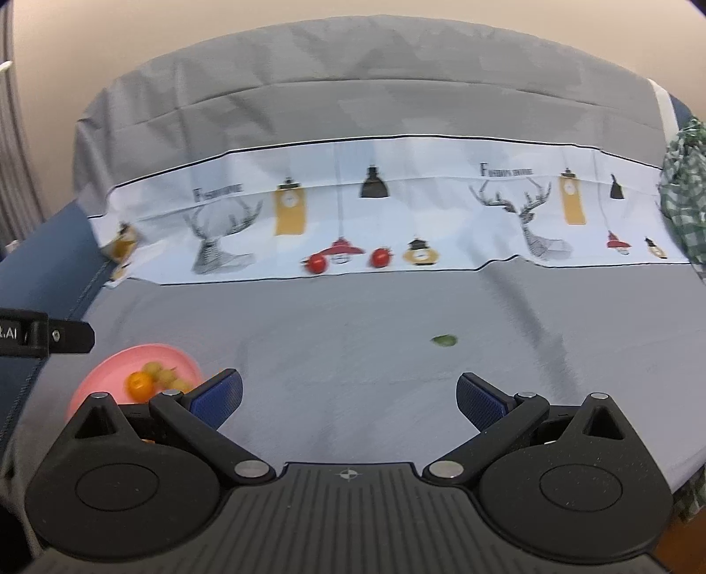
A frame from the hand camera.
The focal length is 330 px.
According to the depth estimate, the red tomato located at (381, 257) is 52.0 cm from the camera.
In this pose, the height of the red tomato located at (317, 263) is 1.9 cm.
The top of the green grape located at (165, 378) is 2.4 cm above the tabletop.
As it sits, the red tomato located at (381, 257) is 2.0 cm tall.
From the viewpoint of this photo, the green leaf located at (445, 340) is 40.1 cm away.
